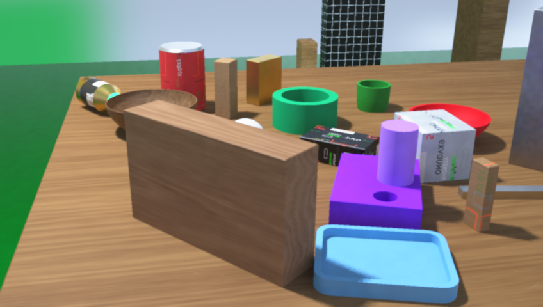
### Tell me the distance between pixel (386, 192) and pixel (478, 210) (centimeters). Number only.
9.6

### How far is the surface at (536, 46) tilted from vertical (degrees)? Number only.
0

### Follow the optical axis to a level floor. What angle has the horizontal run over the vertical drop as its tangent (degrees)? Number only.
68

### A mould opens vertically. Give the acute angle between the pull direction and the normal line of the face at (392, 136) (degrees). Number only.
90

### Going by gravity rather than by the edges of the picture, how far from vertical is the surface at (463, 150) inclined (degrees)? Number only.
0

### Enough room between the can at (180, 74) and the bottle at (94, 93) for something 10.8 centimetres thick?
no

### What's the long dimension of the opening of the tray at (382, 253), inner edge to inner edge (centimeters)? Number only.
11.4

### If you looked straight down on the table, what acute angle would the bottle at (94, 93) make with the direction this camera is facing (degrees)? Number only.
44

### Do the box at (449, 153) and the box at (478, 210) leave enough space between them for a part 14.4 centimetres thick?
no

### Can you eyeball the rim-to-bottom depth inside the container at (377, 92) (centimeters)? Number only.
4.2

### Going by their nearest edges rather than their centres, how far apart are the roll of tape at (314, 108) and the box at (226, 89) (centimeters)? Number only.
6.7

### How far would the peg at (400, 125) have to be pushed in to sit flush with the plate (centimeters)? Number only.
6.4

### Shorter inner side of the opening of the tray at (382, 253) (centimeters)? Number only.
8.8

